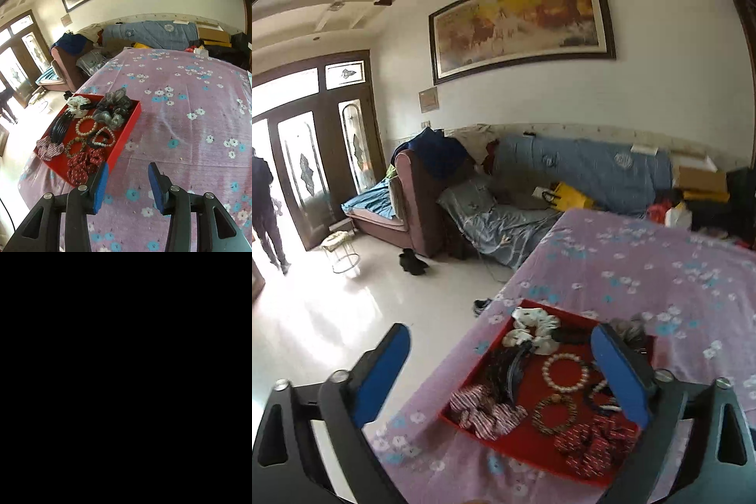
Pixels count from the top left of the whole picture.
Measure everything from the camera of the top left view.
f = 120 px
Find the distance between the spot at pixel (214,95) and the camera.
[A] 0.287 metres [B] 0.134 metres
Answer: A
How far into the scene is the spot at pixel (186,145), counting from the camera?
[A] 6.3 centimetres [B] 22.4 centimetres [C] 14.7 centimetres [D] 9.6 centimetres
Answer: B
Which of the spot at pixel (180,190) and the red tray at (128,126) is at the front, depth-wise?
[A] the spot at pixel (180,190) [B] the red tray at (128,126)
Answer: A
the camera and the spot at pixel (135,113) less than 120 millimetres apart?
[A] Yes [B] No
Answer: B
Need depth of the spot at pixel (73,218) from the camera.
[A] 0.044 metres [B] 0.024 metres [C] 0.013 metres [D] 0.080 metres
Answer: A
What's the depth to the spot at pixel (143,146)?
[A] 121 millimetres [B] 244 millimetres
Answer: B
